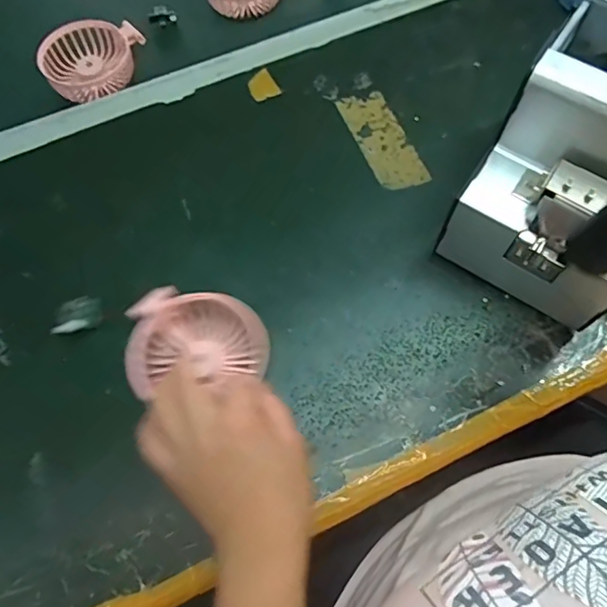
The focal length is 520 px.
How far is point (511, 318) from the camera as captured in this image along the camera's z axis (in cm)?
40.6

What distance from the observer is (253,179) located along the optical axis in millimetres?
455

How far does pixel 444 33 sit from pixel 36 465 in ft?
1.741

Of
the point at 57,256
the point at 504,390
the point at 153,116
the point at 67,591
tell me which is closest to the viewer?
the point at 67,591

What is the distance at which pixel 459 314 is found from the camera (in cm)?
40.9

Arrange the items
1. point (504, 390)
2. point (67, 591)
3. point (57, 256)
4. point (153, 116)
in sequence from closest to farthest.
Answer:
1. point (67, 591)
2. point (504, 390)
3. point (57, 256)
4. point (153, 116)

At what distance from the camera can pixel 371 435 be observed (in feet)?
1.227

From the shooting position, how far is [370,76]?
499mm

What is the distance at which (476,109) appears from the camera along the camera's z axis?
48.0 cm

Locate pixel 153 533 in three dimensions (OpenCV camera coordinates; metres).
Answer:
(-0.100, 0.154, 0.348)

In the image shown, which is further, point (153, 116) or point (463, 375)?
point (153, 116)

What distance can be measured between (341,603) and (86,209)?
15.49 inches

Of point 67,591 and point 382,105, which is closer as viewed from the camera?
point 67,591

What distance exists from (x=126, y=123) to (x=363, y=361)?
0.309m

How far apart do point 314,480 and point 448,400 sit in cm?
11.3

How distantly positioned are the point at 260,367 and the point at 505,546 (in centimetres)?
19.4

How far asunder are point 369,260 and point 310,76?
8.04 inches

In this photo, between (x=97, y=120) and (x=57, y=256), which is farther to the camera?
(x=97, y=120)

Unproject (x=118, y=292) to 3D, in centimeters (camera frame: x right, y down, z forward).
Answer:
(-14.7, -0.9, 41.5)

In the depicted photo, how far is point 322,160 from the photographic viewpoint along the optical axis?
0.464 m

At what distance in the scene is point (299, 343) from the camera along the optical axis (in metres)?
0.400

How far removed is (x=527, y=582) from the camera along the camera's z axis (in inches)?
9.58

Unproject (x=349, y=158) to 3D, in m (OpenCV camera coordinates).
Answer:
(0.041, -0.130, 0.465)
